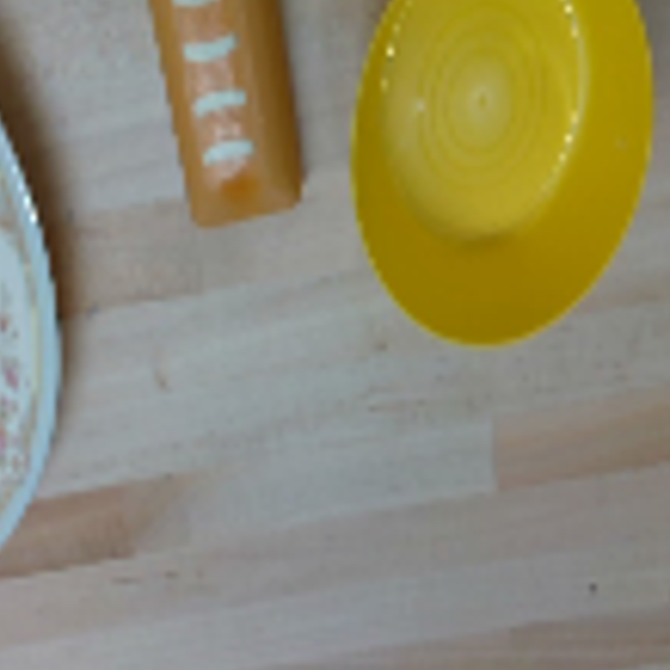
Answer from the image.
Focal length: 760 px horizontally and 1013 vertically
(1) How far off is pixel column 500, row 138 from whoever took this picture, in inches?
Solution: around 14 in
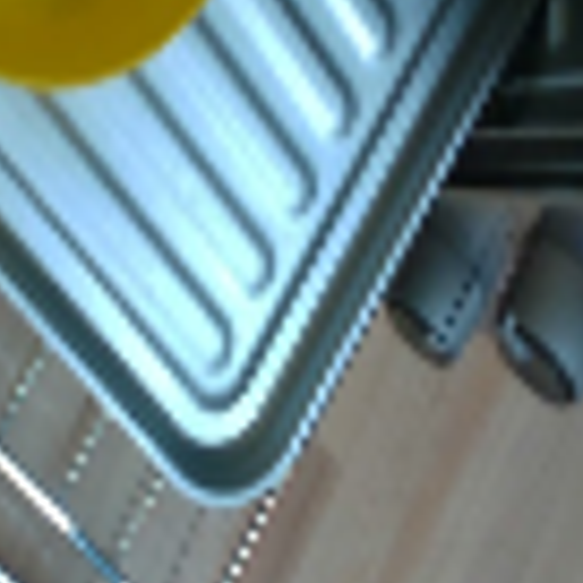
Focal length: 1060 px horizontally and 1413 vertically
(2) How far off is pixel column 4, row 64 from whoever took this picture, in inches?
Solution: around 10 in
